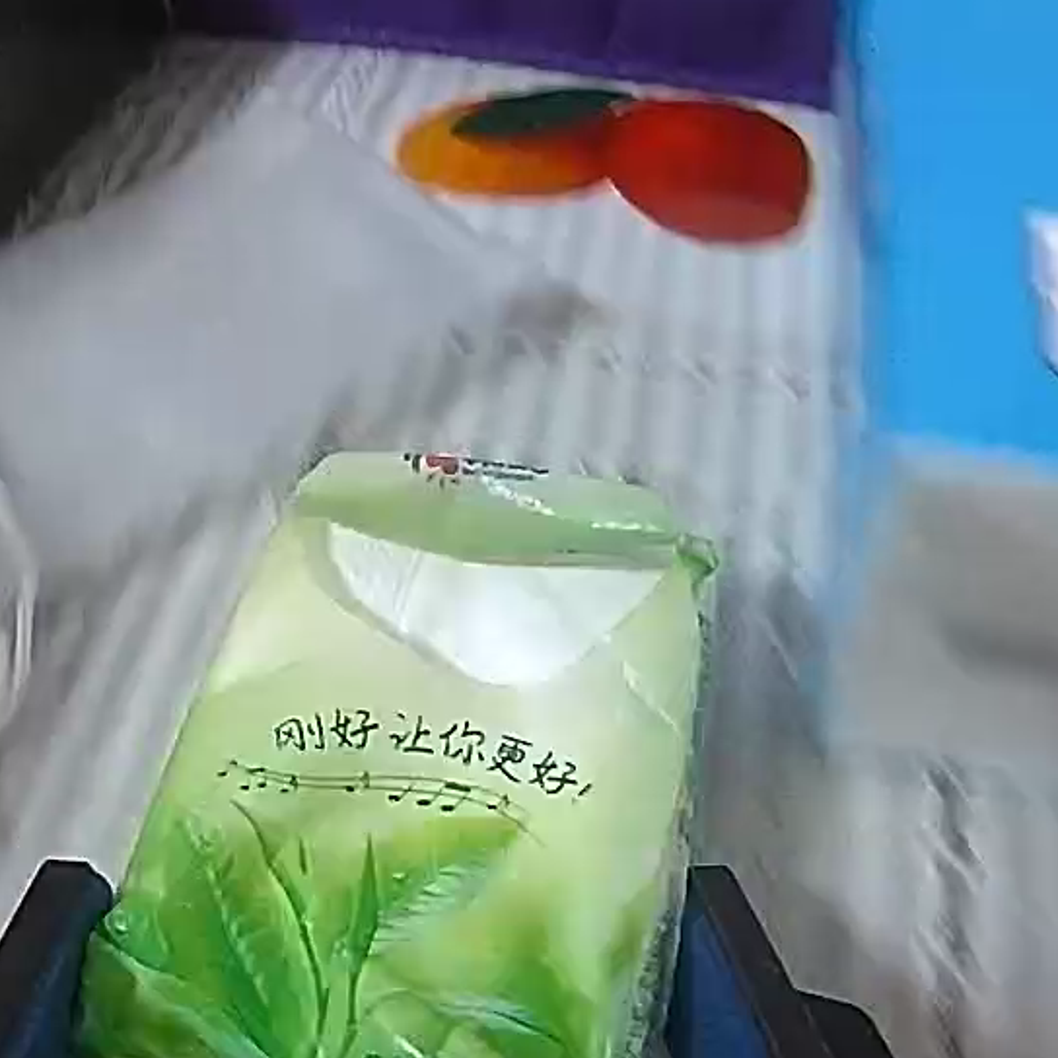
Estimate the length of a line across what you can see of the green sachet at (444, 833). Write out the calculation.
True size ~ 5.1 cm
Edge pixels: (158, 787), (680, 871)
Apparent size = sqrt((680 - 158)**2 + (871 - 787)**2) = 529 px
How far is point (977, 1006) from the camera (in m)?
0.120
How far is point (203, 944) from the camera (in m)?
0.105
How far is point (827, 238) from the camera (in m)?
0.207
